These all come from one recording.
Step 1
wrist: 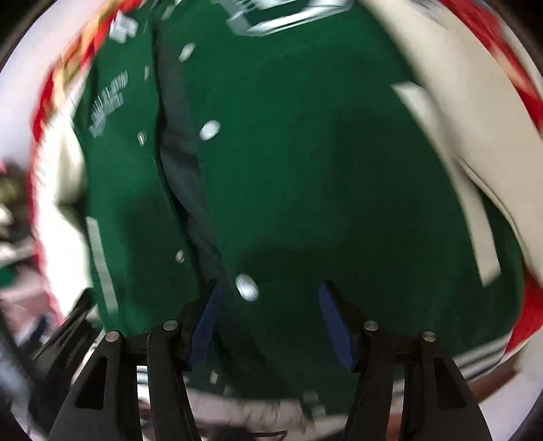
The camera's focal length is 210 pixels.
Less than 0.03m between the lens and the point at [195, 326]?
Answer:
No
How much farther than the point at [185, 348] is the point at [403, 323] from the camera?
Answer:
0.029m
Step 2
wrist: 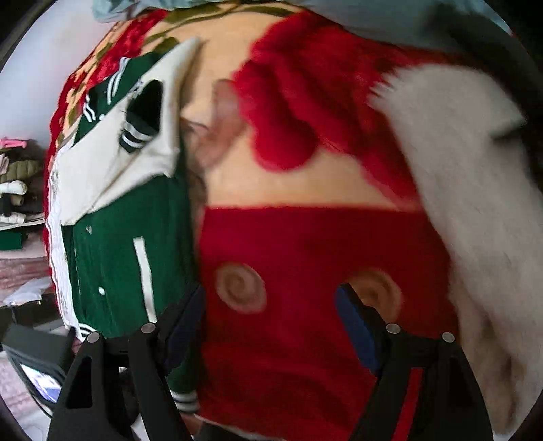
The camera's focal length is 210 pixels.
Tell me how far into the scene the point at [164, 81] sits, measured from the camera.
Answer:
0.239m
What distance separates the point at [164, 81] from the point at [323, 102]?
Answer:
0.252m
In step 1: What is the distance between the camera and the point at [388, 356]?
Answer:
0.055m
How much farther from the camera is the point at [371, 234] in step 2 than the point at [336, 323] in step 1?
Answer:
0.124m
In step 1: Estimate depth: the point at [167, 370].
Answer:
0.049m
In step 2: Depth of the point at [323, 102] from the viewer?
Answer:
0.198m
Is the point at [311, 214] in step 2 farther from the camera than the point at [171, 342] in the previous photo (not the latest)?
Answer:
Yes
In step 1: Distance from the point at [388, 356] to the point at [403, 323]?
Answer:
0.052m
